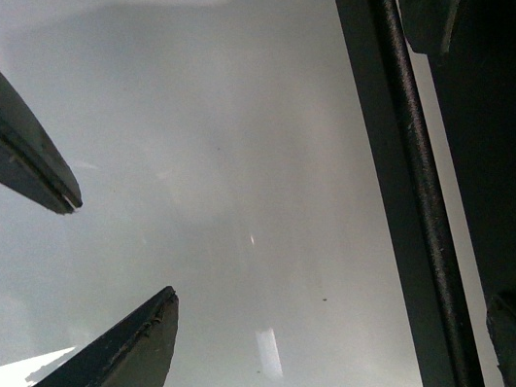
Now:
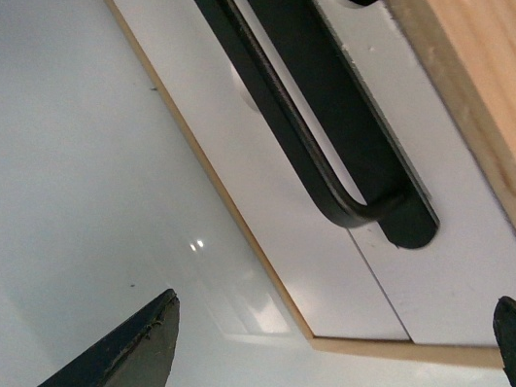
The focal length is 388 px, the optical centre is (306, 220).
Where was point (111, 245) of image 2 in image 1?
[286, 241]
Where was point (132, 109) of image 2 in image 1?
[335, 103]
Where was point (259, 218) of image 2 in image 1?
hidden
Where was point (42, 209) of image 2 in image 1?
[234, 188]
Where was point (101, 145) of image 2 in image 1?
[299, 134]
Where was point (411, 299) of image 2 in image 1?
out of view
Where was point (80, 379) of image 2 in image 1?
on the gripper
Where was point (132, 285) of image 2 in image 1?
[297, 289]
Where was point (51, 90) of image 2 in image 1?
[268, 68]
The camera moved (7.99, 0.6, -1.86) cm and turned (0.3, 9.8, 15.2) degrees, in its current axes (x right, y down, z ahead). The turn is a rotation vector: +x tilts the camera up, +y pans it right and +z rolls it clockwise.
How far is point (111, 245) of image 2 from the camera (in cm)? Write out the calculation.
Same point in image 1: (286, 241)
Lens distortion: small
Corrected for the turn = (286, 241) rotated by (-0.3, -9.8, -15.2) degrees = (226, 257)
Shift in x = 226 - 111 = 115 px
Pixels from centre = 226 - 306 = -80 px
Depth = (focal length * move right - pixels from centre * move ahead) / shift = (388 * 7.99 - (-80) * (-1.86)) / 115 = (3100.12 - 148.8) / 115 = 2951.32 / 115 = 25.7 cm
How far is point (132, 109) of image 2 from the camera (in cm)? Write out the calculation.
Same point in image 1: (335, 103)
Lens distortion: small
Corrected for the turn = (335, 103) rotated by (-0.3, -9.8, -15.2) degrees = (238, 109)
Shift in x = 238 - 132 = 106 px
Pixels from centre = 238 - 306 = -68 px
Depth = (focal length * move right - pixels from centre * move ahead) / shift = (388 * 7.99 - (-68) * (-1.86)) / 106 = (3100.12 - 126.48) / 106 = 2973.64 / 106 = 28.1 cm
